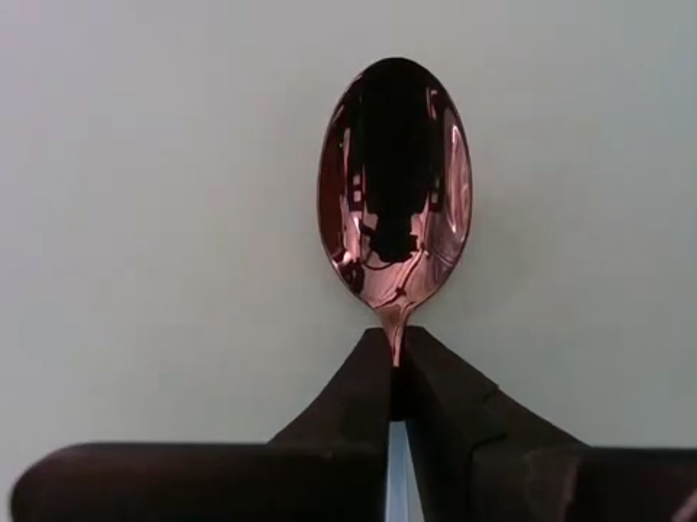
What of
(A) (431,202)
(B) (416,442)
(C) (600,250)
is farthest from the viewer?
(C) (600,250)

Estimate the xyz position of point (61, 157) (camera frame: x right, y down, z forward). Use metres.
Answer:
(-0.088, -0.032, 0.143)

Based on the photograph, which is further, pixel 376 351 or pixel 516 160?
pixel 516 160

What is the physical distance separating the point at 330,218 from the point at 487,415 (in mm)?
62

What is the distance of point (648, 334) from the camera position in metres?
0.13

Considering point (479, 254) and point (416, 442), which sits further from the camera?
point (479, 254)

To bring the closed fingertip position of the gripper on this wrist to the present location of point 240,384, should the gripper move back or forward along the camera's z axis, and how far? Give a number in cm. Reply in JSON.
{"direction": "forward", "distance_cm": 2.2}

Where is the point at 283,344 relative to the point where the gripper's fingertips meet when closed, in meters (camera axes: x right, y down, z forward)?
(-0.028, 0.003, 0.023)

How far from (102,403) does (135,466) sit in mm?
115

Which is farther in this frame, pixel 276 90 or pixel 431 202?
pixel 276 90

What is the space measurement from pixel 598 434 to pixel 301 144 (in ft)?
0.38

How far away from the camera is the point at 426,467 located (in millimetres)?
79

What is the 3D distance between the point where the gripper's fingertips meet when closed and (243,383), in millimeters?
47

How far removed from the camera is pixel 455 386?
0.07m

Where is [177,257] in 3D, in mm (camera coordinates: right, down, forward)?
(-50, -1, 137)

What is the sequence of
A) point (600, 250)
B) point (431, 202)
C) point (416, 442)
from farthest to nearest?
point (600, 250) → point (431, 202) → point (416, 442)

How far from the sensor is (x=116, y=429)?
13.2cm

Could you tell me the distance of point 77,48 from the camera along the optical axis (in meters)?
0.15

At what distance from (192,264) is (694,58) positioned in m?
0.16

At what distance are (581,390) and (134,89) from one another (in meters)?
0.16

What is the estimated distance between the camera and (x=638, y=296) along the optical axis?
127 mm

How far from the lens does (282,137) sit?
0.457 feet

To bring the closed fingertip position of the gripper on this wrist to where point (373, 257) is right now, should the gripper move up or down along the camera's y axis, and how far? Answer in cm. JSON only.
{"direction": "up", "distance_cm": 2.1}

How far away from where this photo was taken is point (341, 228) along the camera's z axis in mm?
112

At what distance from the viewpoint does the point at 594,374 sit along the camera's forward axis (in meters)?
0.12

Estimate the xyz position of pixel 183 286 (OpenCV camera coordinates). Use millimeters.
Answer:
(-48, 7, 136)
